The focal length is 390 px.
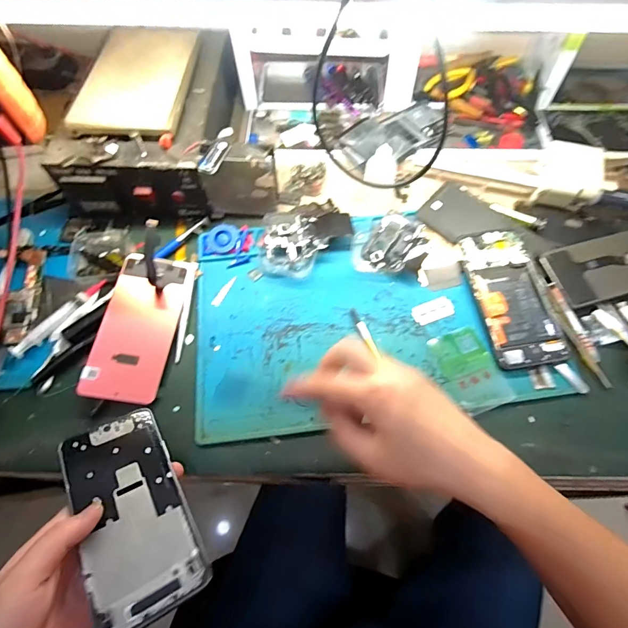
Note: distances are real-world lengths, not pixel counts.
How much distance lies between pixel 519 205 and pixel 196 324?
1.389 ft

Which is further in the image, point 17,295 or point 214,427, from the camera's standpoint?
point 17,295

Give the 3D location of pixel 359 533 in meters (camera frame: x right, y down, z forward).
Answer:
(0.114, 0.552, 0.968)

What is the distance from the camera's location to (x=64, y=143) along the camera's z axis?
1.395ft

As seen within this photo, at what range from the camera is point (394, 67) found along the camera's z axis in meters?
0.521

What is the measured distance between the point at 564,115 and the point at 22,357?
755mm

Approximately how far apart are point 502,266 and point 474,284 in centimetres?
4.1

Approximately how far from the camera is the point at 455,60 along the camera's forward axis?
1.885 ft

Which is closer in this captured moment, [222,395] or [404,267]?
[222,395]

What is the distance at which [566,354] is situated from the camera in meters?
0.385

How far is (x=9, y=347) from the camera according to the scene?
0.401 metres

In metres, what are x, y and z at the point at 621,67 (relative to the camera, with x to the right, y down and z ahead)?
(0.480, -0.385, 0.596)

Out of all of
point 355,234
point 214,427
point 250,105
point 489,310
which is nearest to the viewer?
point 214,427

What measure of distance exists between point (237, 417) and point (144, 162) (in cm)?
28.3

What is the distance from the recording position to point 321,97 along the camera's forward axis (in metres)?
0.562

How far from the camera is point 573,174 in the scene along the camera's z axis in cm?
46.1

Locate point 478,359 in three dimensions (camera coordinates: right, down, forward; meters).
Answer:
(0.168, 0.047, 0.392)

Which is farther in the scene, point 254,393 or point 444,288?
point 444,288

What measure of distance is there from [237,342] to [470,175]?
36.1cm

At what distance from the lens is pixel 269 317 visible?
0.422 m

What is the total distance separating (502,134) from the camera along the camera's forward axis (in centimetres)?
54.8

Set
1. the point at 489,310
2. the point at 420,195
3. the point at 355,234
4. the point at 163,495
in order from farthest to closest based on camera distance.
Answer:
the point at 420,195 > the point at 355,234 > the point at 489,310 > the point at 163,495

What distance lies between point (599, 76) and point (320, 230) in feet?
1.789
